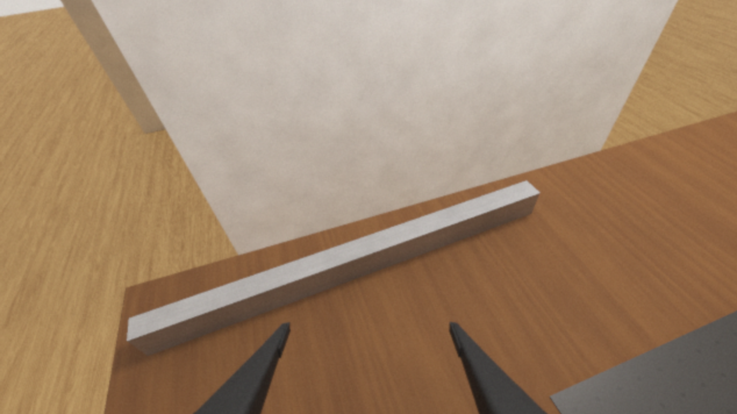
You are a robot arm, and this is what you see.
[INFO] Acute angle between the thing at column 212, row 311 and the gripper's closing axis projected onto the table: 21°
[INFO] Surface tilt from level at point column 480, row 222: 90°
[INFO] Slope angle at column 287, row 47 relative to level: 90°
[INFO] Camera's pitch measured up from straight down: 44°
